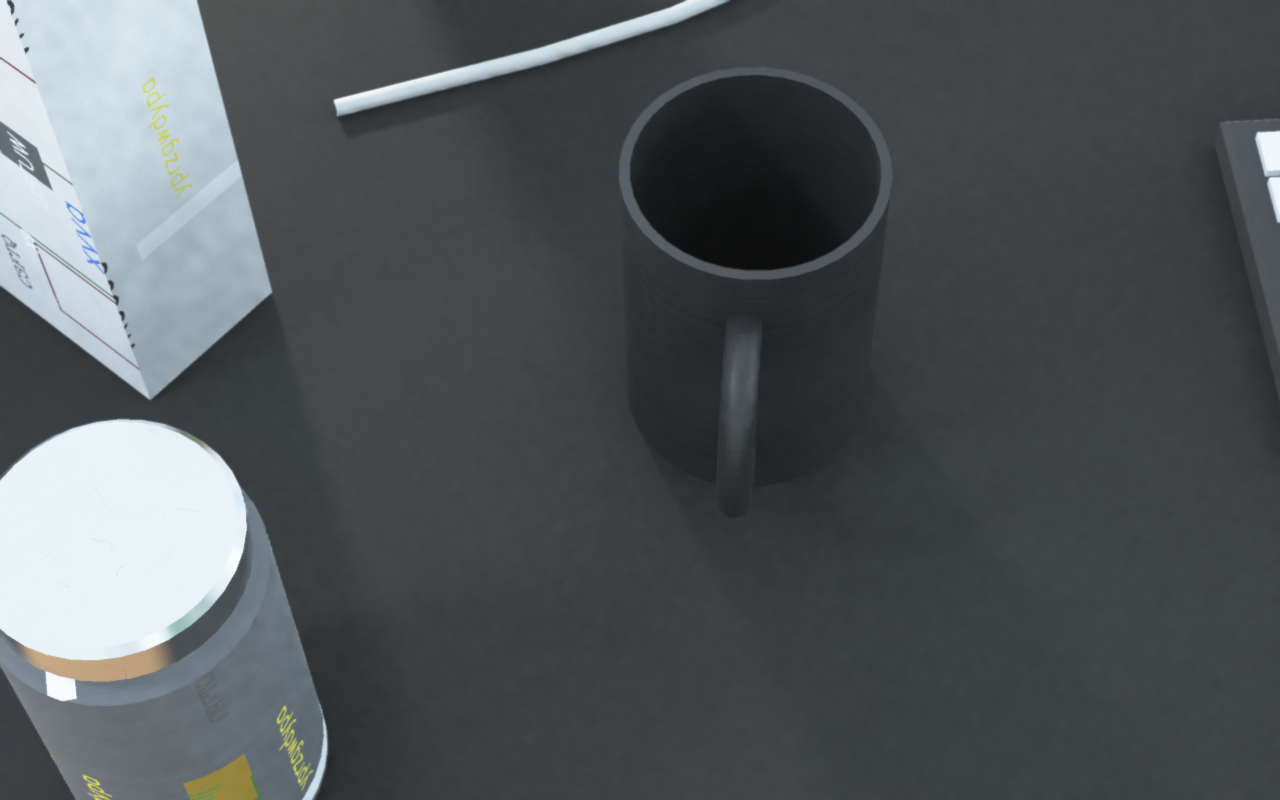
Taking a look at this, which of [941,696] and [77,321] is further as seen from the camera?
[77,321]

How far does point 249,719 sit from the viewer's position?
1.823ft

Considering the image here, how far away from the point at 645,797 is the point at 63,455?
0.635 feet

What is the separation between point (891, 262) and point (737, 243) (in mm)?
60

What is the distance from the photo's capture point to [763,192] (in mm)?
676

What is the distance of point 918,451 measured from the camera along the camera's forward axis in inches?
27.06

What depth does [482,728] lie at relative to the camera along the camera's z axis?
0.64m

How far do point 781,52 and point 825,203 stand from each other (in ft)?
0.42

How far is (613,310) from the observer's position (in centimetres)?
71.8

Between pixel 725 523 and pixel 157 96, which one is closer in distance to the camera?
pixel 157 96

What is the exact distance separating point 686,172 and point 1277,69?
0.783 feet

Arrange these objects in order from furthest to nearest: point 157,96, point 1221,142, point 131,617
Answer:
point 1221,142
point 157,96
point 131,617

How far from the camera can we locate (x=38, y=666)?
0.52 metres

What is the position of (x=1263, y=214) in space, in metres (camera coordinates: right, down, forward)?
(0.201, -0.060, 0.718)

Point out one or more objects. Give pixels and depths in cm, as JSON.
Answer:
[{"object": "jar", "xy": [152, 622], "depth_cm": 50.9}]

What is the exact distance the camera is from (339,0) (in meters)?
0.80

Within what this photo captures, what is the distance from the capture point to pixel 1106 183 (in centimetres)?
74.4

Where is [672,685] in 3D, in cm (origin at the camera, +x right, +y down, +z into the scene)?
(0.9, 8.2, 64.5)
